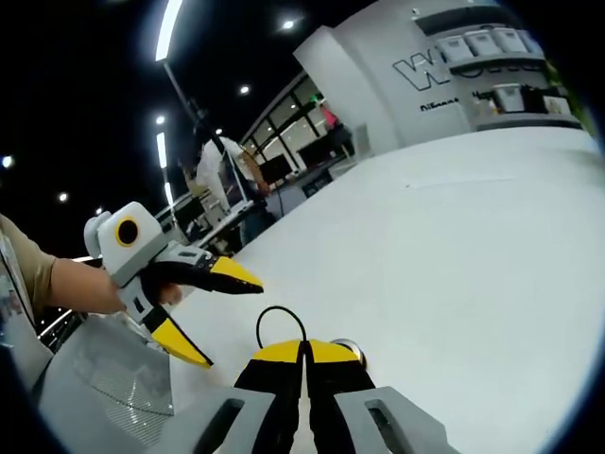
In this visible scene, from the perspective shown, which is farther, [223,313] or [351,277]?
[223,313]

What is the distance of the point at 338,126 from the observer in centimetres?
208.6

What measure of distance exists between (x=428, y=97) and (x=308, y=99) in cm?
210.7

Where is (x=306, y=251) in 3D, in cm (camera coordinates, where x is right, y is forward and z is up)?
(0.4, 37.8, -2.1)

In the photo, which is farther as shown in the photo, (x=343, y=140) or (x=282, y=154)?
(x=282, y=154)

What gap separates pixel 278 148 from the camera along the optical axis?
3.89 metres

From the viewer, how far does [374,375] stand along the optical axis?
11.8 centimetres

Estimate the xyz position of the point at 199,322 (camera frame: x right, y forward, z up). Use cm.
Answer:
(-20.7, 33.3, -16.2)

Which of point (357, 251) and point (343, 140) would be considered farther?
point (343, 140)

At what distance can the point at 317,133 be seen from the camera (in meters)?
3.21

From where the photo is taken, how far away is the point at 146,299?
125 mm

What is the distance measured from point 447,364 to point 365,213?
0.33m

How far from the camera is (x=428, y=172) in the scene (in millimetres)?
406

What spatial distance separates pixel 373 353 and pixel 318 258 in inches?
8.08

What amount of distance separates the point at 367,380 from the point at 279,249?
0.41m

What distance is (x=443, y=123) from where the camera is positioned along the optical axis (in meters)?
0.76

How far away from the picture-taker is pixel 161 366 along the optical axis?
23.4 centimetres

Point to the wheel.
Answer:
(357, 349)
